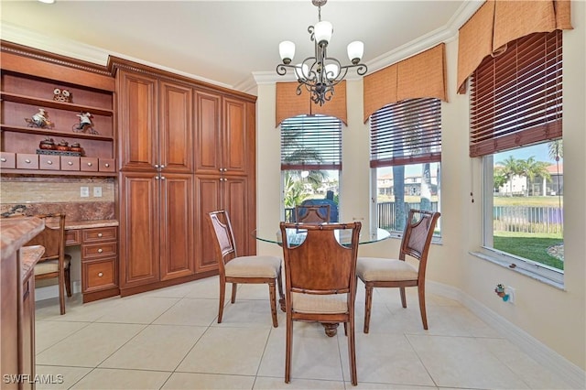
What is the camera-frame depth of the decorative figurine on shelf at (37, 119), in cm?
247.3
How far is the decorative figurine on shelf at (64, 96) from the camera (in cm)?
260.6
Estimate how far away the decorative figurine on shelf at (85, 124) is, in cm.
272.5
